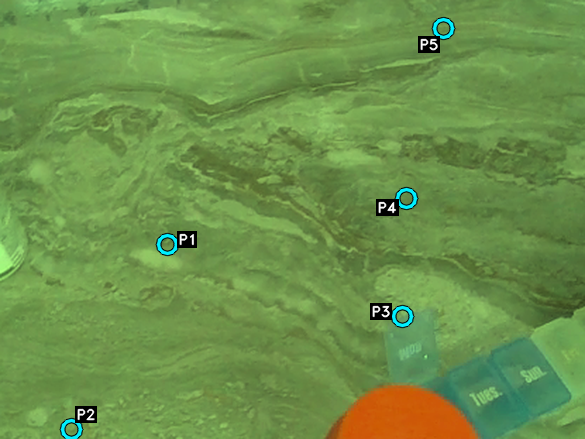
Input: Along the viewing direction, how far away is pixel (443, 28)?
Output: 0.501 m
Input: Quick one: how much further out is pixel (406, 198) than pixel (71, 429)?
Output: 0.114 m
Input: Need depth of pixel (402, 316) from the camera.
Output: 0.334 m
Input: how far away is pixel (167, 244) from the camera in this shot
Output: 0.347 m
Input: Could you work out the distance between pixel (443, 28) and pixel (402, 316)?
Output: 0.283 m
